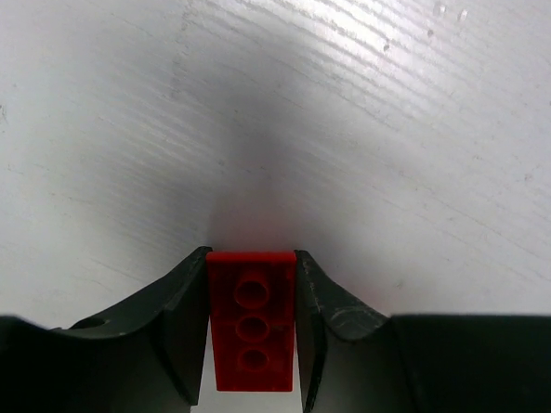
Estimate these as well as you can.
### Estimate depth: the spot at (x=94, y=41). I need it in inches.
4.7

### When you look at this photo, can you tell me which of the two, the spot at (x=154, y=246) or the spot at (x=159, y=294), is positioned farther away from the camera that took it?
spot at (x=154, y=246)

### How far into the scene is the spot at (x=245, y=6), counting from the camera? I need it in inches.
4.6

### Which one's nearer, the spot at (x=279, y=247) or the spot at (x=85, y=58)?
spot at (x=85, y=58)

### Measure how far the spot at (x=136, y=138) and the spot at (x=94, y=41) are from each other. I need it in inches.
1.3

